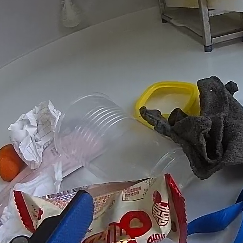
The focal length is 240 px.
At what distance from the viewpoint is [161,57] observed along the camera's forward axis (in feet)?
1.184

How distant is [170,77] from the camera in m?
0.305

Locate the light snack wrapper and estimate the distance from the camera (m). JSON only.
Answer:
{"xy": [122, 213], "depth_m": 0.114}

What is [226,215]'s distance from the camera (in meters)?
0.127

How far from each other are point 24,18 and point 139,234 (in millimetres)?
512

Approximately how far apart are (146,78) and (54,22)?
0.295 metres

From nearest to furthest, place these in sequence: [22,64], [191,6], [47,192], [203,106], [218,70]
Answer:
[203,106]
[47,192]
[218,70]
[191,6]
[22,64]

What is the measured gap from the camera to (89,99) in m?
0.195

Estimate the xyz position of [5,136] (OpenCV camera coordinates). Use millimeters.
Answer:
(-178, 20, 330)

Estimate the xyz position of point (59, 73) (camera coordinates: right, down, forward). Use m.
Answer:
(-0.121, -0.090, 0.440)

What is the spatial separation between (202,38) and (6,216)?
13.86 inches

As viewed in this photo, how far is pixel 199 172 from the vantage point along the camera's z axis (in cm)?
13.5

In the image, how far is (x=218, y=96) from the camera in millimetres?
169

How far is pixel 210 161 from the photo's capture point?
0.432ft

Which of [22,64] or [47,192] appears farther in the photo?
[22,64]

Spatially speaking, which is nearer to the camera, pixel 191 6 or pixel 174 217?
pixel 174 217

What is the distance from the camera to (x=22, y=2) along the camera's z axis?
1.448 feet
